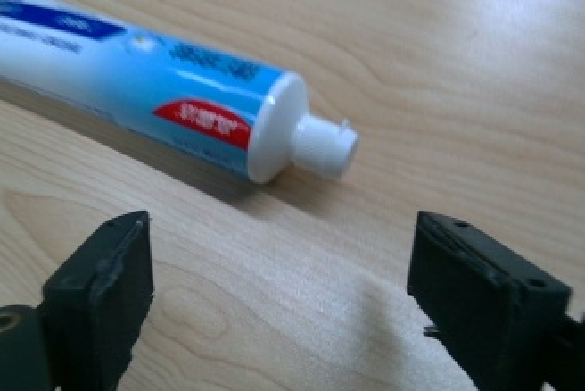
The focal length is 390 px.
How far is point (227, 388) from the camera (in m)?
0.116
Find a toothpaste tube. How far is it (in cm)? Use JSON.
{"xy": [129, 84], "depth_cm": 13.3}
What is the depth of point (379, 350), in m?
0.118
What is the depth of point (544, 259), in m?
0.127
